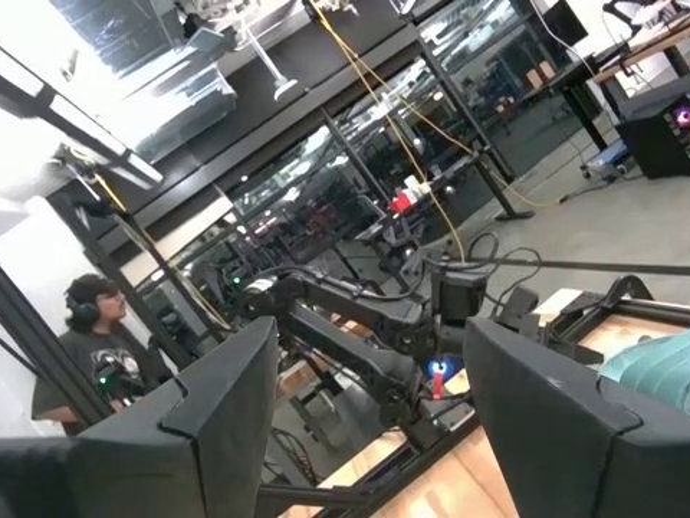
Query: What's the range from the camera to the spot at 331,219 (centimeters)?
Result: 493.4cm
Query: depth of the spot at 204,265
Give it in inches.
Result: 194.4in
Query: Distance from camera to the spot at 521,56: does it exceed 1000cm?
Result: no
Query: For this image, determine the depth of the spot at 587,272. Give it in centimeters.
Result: 290.9cm
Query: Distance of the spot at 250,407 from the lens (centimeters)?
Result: 8.1cm
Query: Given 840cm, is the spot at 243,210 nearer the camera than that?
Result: yes
